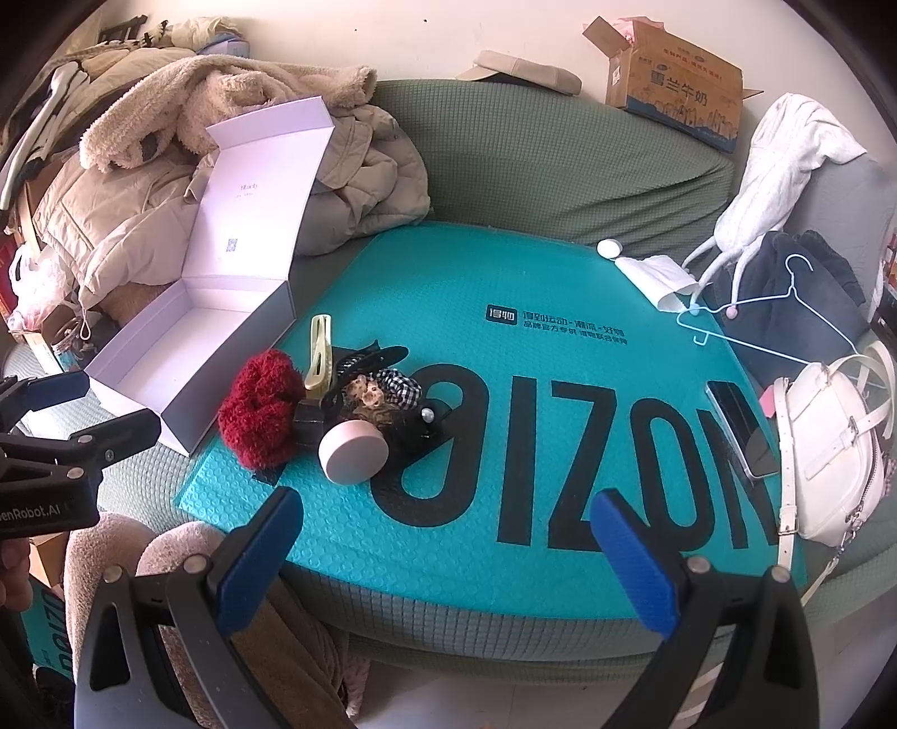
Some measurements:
### If the phone located at (739, 425) is tapped gently on its right side as the camera sees it, so it shifts a bit, are the checked bow located at (392, 388) and the phone located at (739, 425) closer together or further apart afterwards?
Options: closer together | further apart
closer together

### Would the checked bow located at (392, 388) have to shift left in the image to move horizontally toward the phone located at (739, 425)?
Options: no | yes
no

### If the photo is rotated 180 degrees, on which side of the teal mailer located at (504, 347) does the red fuzzy scrunchie located at (260, 405) appear, left or right?
Options: left | right
right

